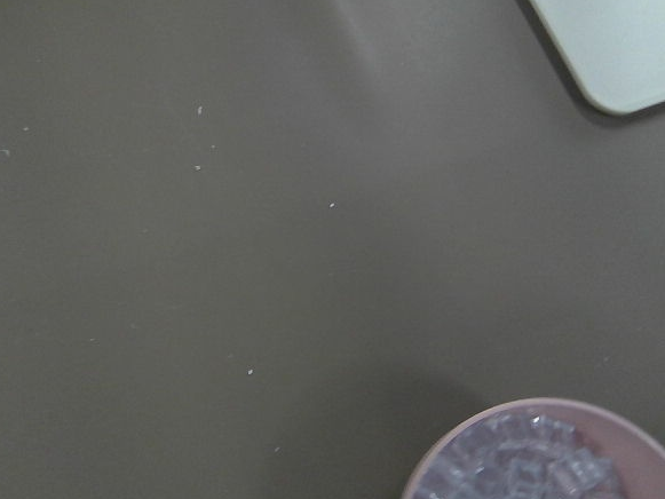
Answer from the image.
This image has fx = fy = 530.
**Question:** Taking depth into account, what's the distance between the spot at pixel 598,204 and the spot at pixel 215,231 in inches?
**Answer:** 13.2 inches

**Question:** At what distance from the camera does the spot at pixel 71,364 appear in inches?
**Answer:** 15.7 inches

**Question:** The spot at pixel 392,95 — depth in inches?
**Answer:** 19.1 inches

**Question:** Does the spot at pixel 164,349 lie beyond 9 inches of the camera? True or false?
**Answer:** true

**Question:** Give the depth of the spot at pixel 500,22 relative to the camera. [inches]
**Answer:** 20.4 inches

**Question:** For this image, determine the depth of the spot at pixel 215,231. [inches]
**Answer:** 17.2 inches

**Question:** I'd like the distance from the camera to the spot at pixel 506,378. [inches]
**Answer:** 16.9 inches

